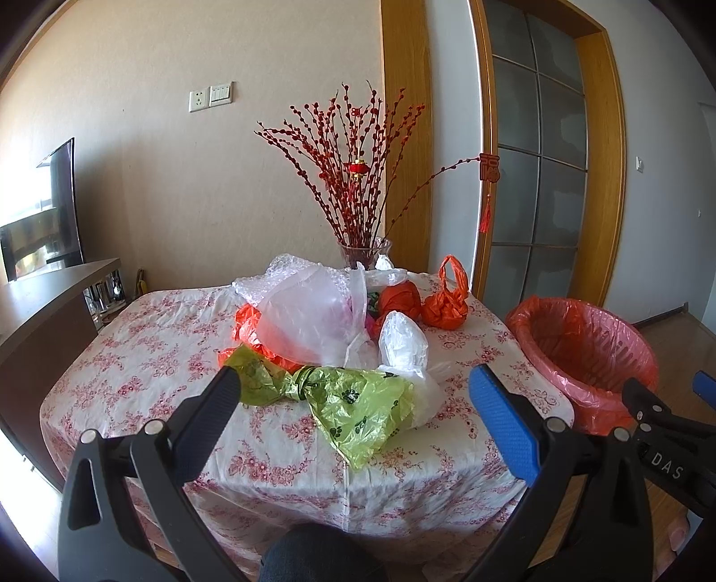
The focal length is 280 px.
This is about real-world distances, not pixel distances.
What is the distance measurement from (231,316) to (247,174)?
0.604 metres

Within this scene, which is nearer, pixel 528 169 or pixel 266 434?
pixel 266 434

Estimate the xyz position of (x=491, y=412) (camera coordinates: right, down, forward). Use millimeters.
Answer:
(51, 45, 87)

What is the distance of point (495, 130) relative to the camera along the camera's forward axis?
76.6 cm

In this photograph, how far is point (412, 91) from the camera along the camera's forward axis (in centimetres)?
70.5

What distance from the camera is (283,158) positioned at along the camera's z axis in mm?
796

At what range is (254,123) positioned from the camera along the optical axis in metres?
0.733

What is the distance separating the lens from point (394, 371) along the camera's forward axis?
0.235 metres

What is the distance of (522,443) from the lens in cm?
6.3

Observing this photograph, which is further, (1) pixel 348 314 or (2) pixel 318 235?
(2) pixel 318 235

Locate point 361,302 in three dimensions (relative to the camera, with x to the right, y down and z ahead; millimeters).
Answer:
(6, 11, 295)

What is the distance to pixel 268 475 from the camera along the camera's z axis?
17.6 cm

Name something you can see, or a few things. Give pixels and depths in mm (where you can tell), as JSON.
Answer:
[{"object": "floral tablecloth", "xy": [147, 358], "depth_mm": 291}, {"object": "glass vase", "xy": [364, 253]}, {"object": "clear bubble-wrap bag", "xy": [304, 309]}, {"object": "green bag", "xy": [344, 399], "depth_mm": 238}, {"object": "white bag", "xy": [402, 345], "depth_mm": 238}, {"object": "dark counter", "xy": [40, 309]}]

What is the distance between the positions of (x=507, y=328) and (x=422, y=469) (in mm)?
265

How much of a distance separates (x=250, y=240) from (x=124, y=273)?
25.95 inches

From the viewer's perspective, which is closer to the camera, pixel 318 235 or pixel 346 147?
pixel 346 147

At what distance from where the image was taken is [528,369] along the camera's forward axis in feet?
0.944

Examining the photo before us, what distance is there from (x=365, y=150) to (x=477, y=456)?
0.860 metres
